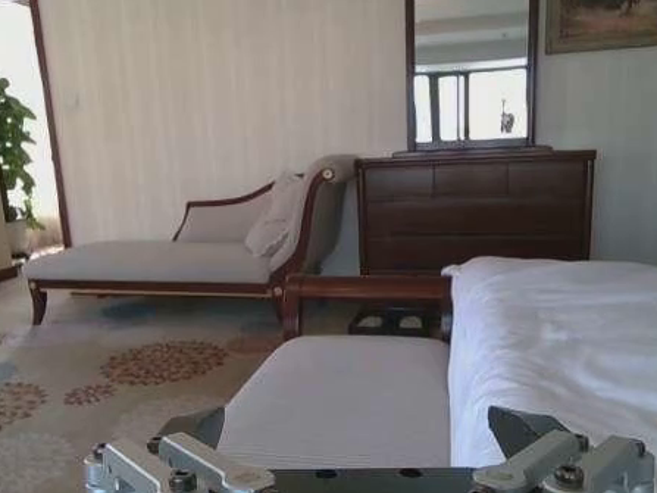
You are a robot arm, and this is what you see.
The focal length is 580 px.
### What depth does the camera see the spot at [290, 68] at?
roughly 3481 mm

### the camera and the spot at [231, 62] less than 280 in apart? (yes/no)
yes

